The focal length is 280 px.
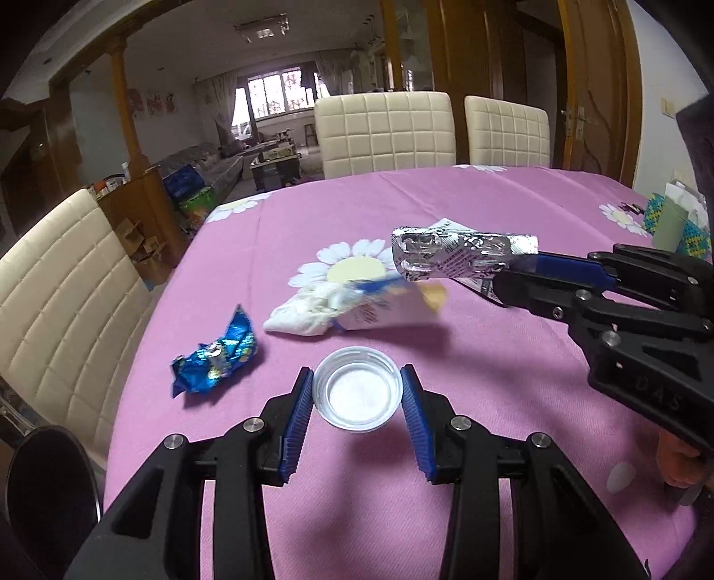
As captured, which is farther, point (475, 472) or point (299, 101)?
point (299, 101)

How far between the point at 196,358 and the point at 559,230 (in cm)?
47.3

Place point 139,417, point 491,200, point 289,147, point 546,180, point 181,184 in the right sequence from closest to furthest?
1. point 139,417
2. point 491,200
3. point 546,180
4. point 181,184
5. point 289,147

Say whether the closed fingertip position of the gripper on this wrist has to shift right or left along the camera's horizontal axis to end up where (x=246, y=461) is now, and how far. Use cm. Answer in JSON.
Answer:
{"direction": "left", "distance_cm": 3.0}

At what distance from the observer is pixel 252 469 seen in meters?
0.06

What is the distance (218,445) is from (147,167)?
2.42m

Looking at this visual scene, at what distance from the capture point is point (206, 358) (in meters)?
0.18

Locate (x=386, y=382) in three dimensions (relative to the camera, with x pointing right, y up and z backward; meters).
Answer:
(0.013, -0.036, -0.122)

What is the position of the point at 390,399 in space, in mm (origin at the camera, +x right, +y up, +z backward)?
(15, -43, -117)

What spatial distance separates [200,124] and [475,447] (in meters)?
6.00

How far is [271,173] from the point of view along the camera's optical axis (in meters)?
2.83

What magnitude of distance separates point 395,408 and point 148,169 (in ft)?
7.82

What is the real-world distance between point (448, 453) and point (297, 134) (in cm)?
594.2

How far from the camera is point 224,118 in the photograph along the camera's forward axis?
4.05 m

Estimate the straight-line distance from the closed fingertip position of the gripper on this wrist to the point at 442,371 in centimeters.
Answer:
8.0

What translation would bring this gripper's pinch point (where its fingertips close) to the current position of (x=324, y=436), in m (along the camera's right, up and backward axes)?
(-0.020, -0.048, -0.026)

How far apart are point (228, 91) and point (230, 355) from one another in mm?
5996

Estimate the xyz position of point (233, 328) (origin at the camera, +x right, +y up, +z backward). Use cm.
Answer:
(-9.5, -1.9, -19.6)

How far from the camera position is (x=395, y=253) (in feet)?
0.46

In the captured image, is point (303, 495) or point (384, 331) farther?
point (384, 331)

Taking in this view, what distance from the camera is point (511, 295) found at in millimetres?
115

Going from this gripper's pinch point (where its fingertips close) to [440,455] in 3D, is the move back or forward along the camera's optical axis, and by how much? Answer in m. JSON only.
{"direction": "back", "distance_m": 0.062}

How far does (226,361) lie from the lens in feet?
0.60

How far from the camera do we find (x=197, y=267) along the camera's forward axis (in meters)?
0.34

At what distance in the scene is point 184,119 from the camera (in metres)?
3.25

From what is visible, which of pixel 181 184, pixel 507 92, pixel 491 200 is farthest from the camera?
pixel 181 184

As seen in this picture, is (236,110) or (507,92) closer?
(507,92)
